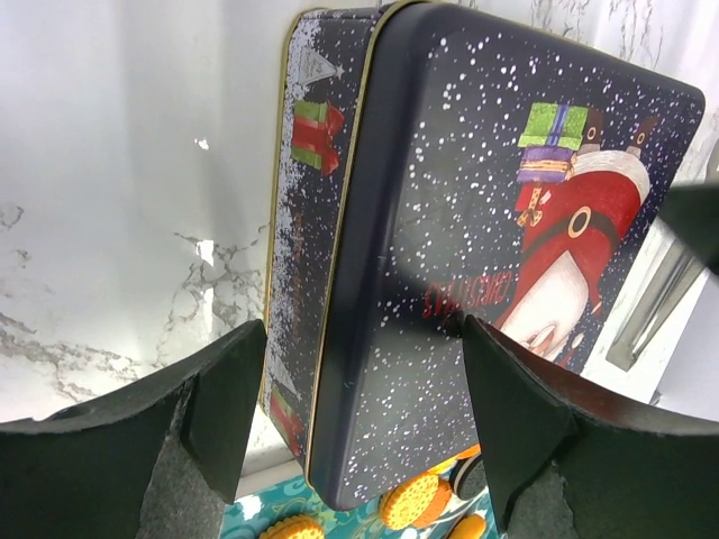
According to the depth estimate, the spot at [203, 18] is 12 centimeters from the camera.
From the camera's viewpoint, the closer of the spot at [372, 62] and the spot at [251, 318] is the spot at [372, 62].
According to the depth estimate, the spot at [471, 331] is 13 centimeters from the camera.
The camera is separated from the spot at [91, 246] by 13 centimeters.
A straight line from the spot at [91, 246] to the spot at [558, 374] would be 13 centimeters long.
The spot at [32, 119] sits 11 centimeters from the camera.
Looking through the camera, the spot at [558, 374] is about 9 centimeters away.
